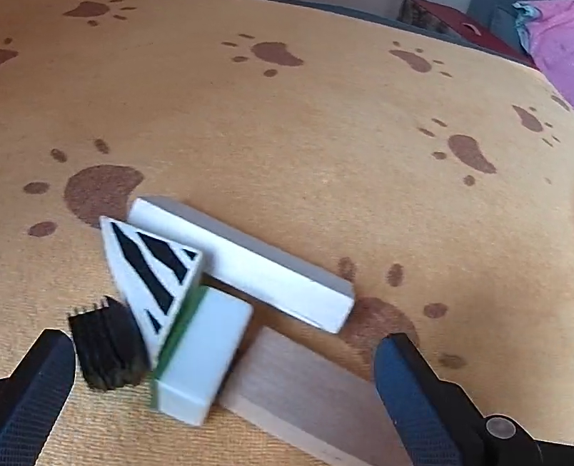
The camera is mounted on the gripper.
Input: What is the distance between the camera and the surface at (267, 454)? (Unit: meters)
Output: 0.135 meters or so.
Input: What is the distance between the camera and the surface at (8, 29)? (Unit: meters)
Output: 0.281 meters or so.
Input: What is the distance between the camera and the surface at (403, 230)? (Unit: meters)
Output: 0.223 meters or so.
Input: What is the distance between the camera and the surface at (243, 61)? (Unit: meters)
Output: 0.302 meters or so.
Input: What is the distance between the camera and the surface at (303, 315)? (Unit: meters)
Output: 0.154 meters or so.
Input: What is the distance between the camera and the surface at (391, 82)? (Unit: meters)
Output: 0.336 meters or so.
